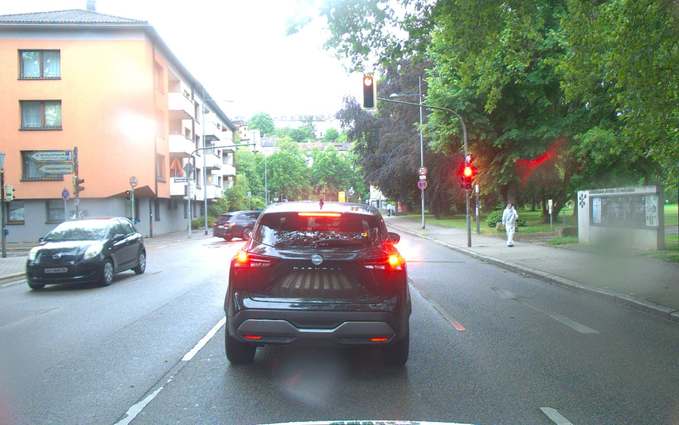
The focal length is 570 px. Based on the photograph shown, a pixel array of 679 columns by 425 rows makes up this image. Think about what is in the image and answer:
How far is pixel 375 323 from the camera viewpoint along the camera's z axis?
200 inches

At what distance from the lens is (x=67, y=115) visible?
33.0 meters

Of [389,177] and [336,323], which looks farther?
[389,177]

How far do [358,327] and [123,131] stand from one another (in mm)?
31586

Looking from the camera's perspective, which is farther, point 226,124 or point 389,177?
point 226,124

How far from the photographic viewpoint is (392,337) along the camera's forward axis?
5045 mm

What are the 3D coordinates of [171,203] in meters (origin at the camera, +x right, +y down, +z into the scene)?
(-12.48, -0.38, 41.11)

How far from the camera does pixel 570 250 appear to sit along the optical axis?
61.2 ft

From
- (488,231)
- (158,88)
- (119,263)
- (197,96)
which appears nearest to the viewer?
(119,263)

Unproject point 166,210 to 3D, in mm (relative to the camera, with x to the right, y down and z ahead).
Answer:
(-12262, 74, 39260)

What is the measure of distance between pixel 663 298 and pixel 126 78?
31.1 meters

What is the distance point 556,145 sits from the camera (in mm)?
34172

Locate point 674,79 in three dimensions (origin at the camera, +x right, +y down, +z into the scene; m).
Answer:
(9.84, -3.70, 17.05)

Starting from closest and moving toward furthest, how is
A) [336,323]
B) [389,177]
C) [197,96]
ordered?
[336,323]
[197,96]
[389,177]

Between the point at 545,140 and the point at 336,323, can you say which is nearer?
the point at 336,323

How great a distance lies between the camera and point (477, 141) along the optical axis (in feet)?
117

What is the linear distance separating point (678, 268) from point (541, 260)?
390cm

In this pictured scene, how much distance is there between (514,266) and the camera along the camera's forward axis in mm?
16091

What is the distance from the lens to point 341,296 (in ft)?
16.7

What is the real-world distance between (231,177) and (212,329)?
2625 inches

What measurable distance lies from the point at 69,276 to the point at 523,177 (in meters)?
27.1

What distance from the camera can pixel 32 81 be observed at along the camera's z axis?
33.0m

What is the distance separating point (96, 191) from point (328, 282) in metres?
31.6
